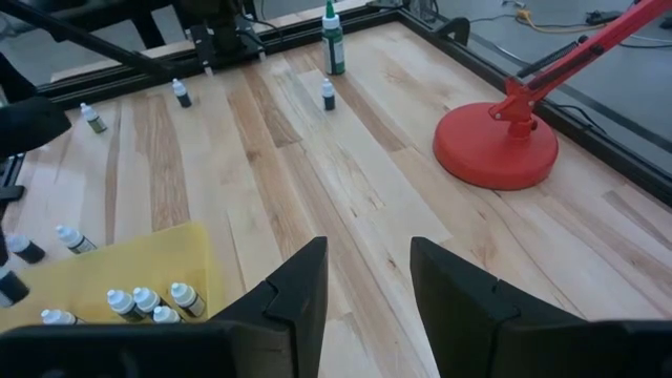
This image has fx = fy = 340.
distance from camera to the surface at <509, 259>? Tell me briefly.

The surface at <509, 259> sits 339 mm from the camera.

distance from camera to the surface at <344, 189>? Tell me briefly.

The surface at <344, 189> sits 423 mm from the camera.

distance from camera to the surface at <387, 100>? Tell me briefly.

The surface at <387, 100> sits 546 mm from the camera.

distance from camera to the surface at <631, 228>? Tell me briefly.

The surface at <631, 228> sits 351 mm from the camera.

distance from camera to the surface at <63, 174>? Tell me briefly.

The surface at <63, 174> sits 491 mm from the camera.

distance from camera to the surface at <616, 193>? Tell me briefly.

The surface at <616, 193> sits 382 mm from the camera.

